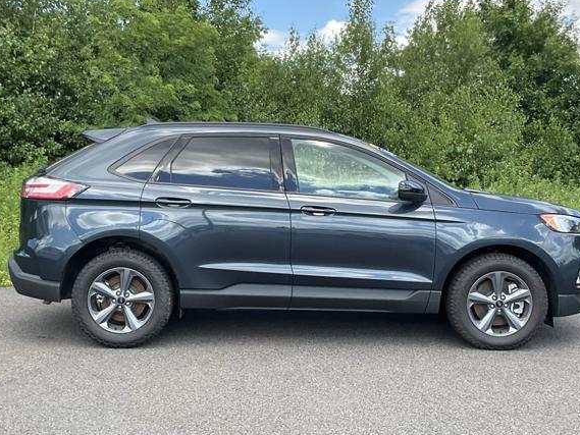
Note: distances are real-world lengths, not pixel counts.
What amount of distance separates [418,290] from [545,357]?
1079 mm

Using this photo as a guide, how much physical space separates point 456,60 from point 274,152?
57.8 feet

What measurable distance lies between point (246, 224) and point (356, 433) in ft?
5.89

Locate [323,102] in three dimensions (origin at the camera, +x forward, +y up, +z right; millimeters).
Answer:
(18051, 3625, 1059)

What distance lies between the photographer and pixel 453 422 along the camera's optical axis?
10.7 ft

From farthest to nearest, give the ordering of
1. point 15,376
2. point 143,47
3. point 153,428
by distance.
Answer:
1. point 143,47
2. point 15,376
3. point 153,428

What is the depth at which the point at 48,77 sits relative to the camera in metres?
16.7

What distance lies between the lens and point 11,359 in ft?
13.9

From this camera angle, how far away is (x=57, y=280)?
440cm

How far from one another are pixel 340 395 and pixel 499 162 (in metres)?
13.3

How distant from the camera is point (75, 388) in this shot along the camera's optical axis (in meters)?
3.71

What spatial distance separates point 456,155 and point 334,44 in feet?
18.3

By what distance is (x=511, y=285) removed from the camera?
4.44 metres

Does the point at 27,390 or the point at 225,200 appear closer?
the point at 27,390

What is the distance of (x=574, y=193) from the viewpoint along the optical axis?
12530 mm

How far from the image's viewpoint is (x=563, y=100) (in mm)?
21631

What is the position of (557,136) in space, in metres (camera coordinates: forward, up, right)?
(20.08, 2.87, 9.40)

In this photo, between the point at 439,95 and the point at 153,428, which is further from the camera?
the point at 439,95

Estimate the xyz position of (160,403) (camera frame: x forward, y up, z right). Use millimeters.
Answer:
(3486, -1118, -775)

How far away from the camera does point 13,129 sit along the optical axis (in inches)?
602

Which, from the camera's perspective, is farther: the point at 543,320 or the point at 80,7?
the point at 80,7

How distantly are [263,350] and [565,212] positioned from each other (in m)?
2.62

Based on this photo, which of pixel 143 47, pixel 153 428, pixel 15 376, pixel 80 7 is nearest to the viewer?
pixel 153 428
